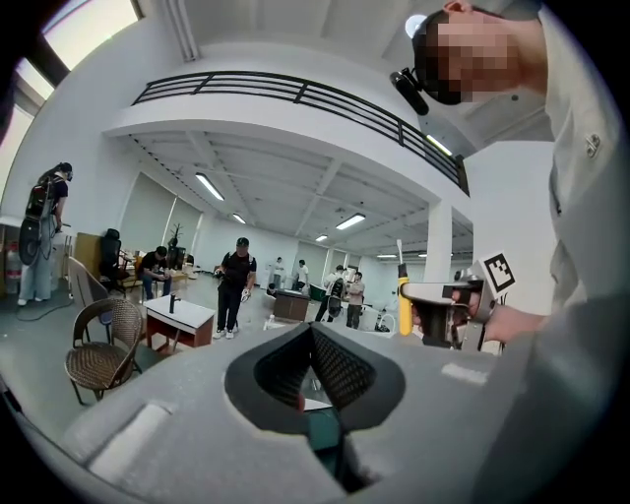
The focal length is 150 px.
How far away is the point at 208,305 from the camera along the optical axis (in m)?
3.014

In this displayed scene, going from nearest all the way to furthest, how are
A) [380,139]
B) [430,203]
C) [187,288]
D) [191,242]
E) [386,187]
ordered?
[380,139]
[430,203]
[386,187]
[187,288]
[191,242]

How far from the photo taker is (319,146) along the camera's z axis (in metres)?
1.368

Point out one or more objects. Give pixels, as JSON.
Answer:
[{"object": "screwdriver", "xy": [403, 301]}]

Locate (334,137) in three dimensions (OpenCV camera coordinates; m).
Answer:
(0.240, -1.168, 1.331)

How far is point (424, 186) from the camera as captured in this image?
5.022ft

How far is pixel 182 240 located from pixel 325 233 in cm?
513.4

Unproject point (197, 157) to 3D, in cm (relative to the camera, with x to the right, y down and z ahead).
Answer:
(-214.8, -174.5, 213.8)

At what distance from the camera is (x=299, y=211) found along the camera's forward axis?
4.020 meters

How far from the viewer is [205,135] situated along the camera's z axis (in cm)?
157.8

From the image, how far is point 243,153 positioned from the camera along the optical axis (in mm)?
2006

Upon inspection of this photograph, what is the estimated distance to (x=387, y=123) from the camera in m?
1.773

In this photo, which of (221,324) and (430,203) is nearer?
(430,203)

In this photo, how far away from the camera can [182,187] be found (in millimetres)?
3561

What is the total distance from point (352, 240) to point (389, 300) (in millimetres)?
2754

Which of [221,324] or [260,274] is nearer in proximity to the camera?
[221,324]

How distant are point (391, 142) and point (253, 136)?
1644mm

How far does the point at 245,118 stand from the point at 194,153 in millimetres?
1725
